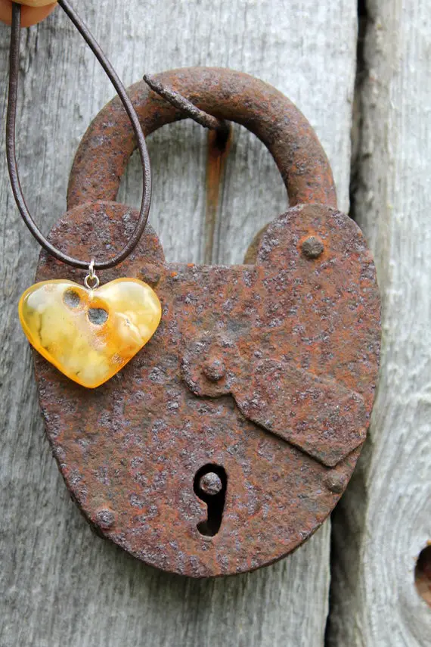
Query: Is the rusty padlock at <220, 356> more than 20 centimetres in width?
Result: No
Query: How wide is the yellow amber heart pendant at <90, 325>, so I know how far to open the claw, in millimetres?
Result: 27 millimetres
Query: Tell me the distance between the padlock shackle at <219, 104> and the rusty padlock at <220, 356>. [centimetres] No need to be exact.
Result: 5 centimetres
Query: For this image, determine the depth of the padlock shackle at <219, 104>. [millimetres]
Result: 227 millimetres
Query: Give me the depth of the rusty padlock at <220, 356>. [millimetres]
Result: 218 millimetres
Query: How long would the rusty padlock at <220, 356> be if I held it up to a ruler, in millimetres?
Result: 103 millimetres
